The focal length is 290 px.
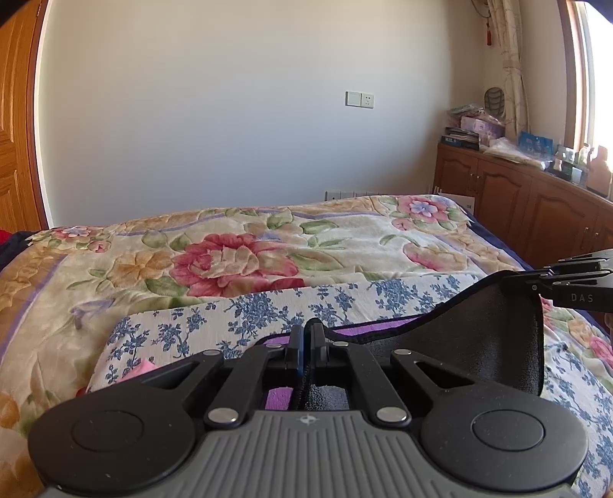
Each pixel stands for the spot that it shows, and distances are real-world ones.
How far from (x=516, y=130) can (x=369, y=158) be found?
3.138 ft

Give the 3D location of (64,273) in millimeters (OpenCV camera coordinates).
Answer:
(-538, 18, 456)

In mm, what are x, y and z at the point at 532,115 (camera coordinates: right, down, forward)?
(1349, -907, 1134)

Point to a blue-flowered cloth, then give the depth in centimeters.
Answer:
(267, 310), 41.7 centimeters

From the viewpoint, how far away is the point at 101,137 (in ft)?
3.738

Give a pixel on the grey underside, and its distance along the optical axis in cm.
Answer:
(478, 344), 20.5 cm

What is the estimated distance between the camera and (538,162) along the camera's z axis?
38.04 inches

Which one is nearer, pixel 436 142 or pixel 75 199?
pixel 75 199

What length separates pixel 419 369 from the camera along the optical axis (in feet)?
0.262

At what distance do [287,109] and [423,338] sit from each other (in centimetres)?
146.7

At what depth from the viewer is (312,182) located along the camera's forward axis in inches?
62.89

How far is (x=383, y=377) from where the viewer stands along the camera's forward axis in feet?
0.254

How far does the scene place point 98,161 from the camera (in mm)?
1197

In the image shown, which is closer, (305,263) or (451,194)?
(305,263)

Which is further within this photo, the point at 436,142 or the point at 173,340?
the point at 436,142

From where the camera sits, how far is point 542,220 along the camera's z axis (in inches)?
38.29

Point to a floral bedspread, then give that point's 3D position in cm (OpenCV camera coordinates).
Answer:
(238,261), at (-15.0, -0.9, 59.0)

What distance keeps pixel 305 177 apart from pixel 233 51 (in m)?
0.837

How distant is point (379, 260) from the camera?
600 millimetres

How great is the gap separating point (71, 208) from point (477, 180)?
2406 mm
